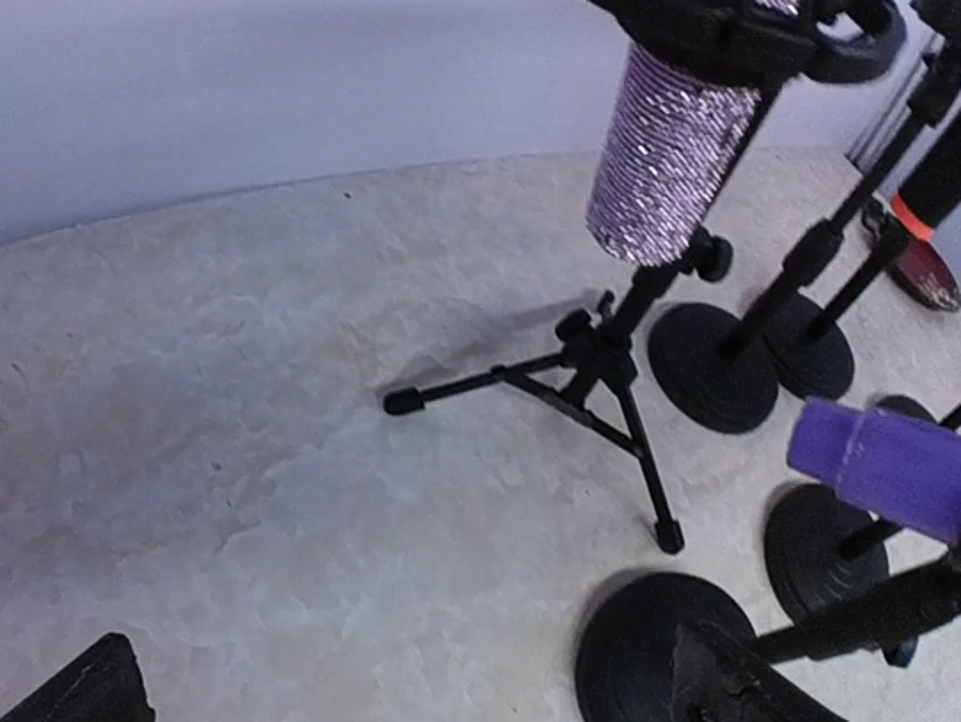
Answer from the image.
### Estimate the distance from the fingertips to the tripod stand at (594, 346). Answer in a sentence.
Right now, the tripod stand at (594, 346) is 25.1 cm from the gripper tips.

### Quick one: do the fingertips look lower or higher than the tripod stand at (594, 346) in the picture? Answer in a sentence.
The fingertips are lower in the picture.

